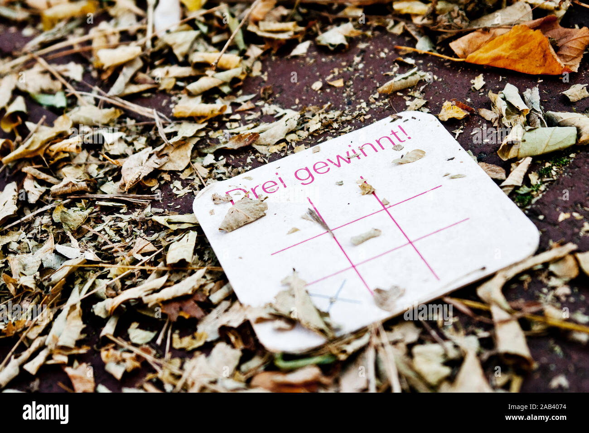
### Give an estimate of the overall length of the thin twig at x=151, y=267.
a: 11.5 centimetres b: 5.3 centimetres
b

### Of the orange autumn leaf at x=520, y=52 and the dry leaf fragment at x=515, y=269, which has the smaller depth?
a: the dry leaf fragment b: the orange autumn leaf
a

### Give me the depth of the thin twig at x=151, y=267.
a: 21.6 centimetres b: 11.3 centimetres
a

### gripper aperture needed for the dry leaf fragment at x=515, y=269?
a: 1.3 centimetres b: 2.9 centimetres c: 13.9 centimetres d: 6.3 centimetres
a

